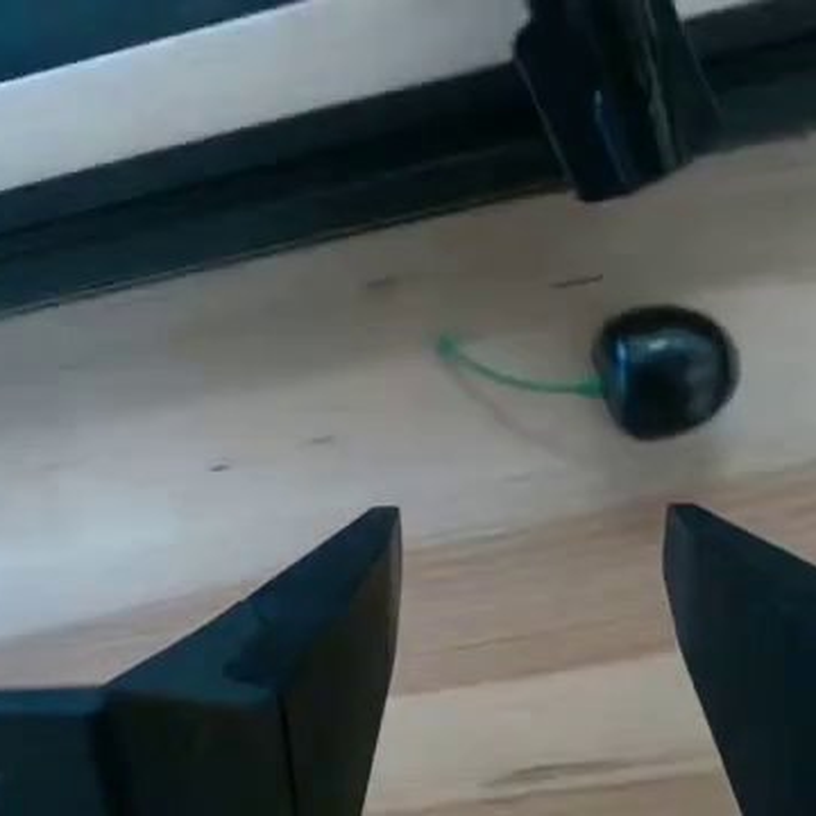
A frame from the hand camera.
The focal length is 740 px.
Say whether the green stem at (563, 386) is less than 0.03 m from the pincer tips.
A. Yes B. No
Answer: B. No
